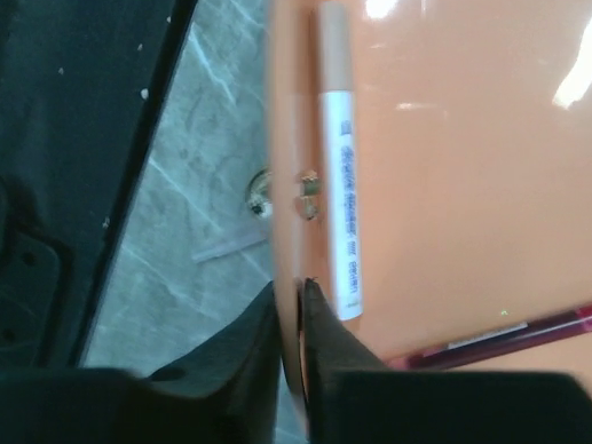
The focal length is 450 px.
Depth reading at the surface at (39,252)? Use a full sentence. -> The distance from the camera to the surface at (39,252) is 0.202 m.
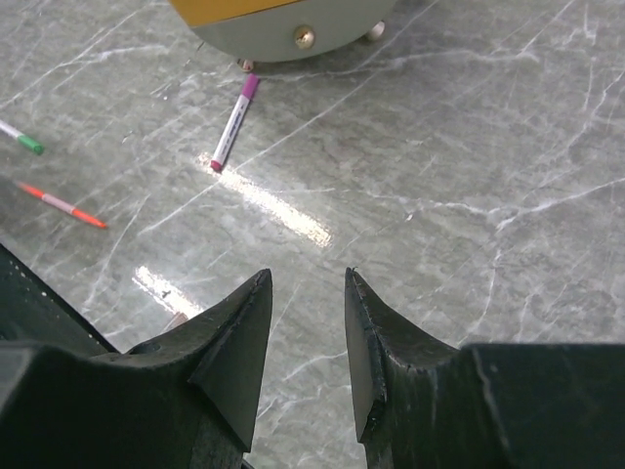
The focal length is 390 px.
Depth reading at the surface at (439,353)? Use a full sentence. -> The distance from the camera to the surface at (439,353) is 0.073 m.
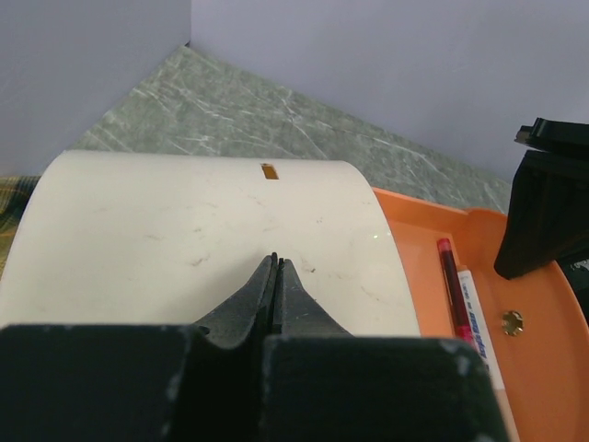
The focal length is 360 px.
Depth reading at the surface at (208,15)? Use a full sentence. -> The distance from the camera to the surface at (208,15) is 0.645 m.
